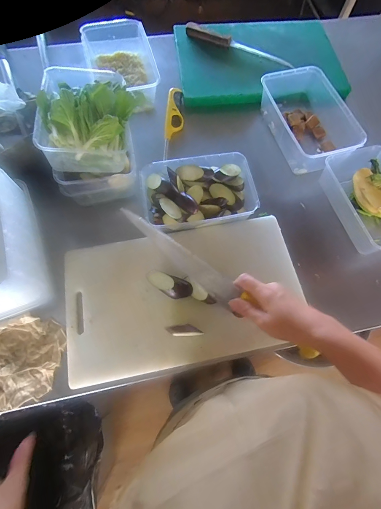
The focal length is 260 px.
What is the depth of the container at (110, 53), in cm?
66.1
